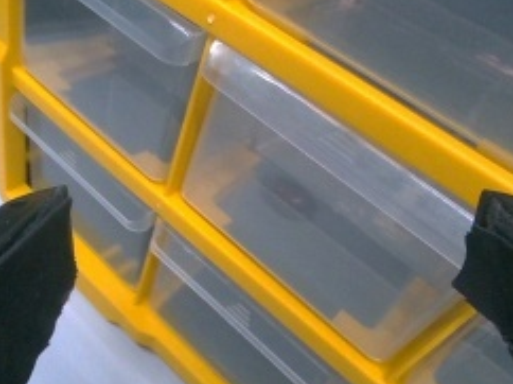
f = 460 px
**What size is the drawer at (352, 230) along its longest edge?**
about 11.0 centimetres

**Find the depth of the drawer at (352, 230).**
about 16.3 centimetres

